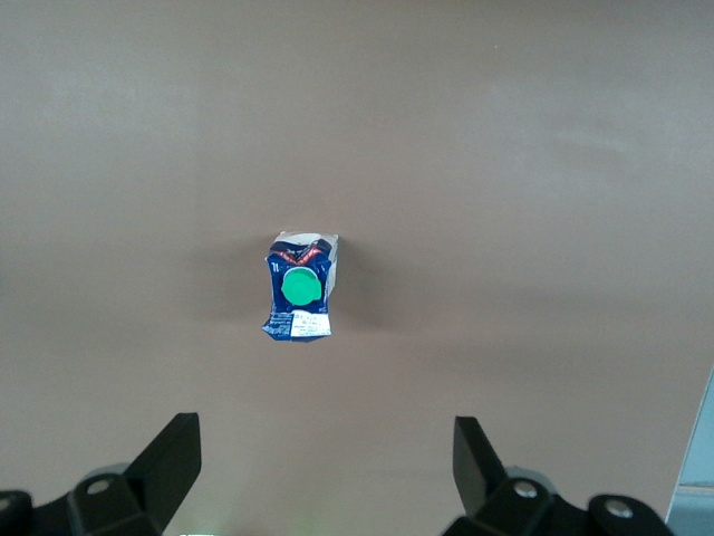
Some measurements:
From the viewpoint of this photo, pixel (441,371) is 61.1 cm away.
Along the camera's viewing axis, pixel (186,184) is 54.0 cm out.
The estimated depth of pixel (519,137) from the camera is 54.9 cm.
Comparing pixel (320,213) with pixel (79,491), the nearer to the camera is pixel (79,491).
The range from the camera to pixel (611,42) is 53.0 cm.
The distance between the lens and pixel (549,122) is 54.7 cm.
